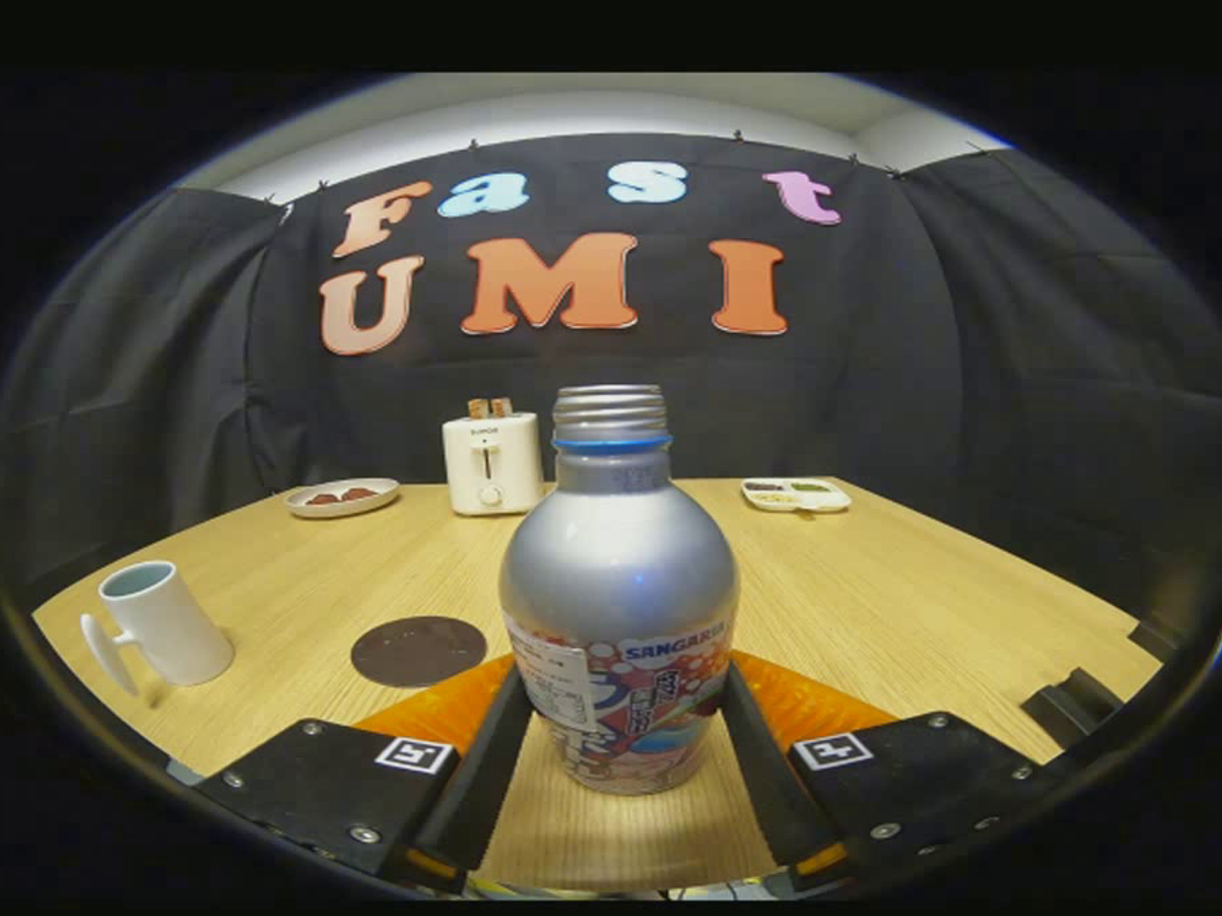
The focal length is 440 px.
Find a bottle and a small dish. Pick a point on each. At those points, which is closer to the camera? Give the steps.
Bottle: pixel (620, 566), depth ≈ 10.1 cm
Small dish: pixel (379, 495), depth ≈ 69.1 cm
Comparison: 10.1 < 69.1
Closer: bottle
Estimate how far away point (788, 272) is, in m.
0.81
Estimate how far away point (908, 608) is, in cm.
30.5
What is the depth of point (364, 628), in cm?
29.6
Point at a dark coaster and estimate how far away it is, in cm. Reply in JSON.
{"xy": [416, 651], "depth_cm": 27.0}
